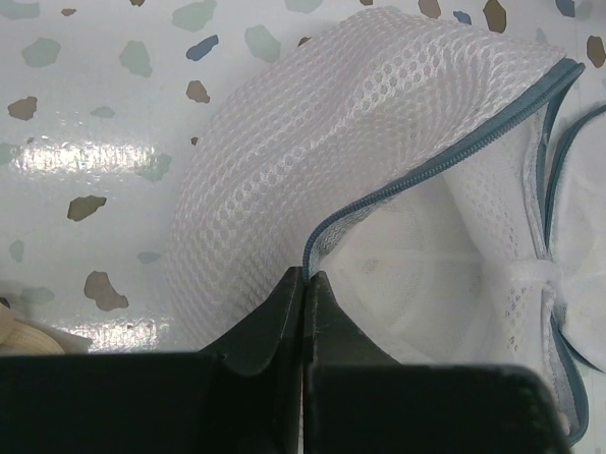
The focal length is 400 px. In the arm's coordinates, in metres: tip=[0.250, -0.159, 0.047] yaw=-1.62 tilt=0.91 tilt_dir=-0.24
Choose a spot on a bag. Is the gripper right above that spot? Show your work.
Bag: pixel (405, 122)
Where the gripper would land: (291, 269)
Gap right in the image ≈ 0.030 m
Gap up in the image ≈ 0.056 m
Image right, in the arm's axes = (cos(yaw), sin(yaw)) = (cos(-1.62), sin(-1.62)) = (-0.049, -0.999)
Image up, in the arm's axes = (-sin(yaw), cos(yaw)) = (0.999, -0.049)
Move = gap right × image right + gap up × image up = 0.030 × (-0.049, -0.999) + 0.056 × (0.999, -0.049) = (0.054, -0.033) m
Goal = tip + move = (0.250, -0.159) + (0.054, -0.033) = (0.304, -0.192) m
Distance to move = √(0.054² + (-0.033)²) = 0.063 m
Lined up (within 0.02 m)? 0.063 ≥ 0.02, so no
